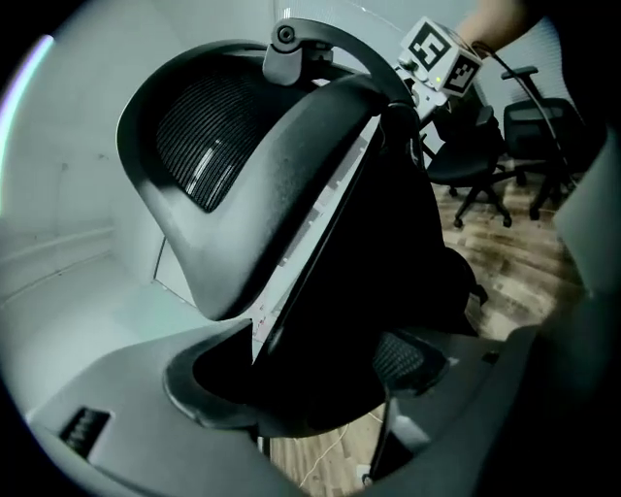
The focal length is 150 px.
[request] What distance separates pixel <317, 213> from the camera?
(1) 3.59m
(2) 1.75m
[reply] (2) 1.75m
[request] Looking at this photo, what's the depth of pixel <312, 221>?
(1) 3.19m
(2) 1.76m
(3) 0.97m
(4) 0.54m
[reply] (2) 1.76m
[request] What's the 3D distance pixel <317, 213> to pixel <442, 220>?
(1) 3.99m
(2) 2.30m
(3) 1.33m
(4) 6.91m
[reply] (3) 1.33m
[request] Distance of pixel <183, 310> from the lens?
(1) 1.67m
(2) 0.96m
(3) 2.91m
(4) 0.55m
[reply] (1) 1.67m
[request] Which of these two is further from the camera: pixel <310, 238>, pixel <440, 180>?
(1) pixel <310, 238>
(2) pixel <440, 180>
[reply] (1) pixel <310, 238>
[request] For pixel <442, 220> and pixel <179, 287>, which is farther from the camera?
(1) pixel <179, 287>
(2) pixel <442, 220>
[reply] (1) pixel <179, 287>
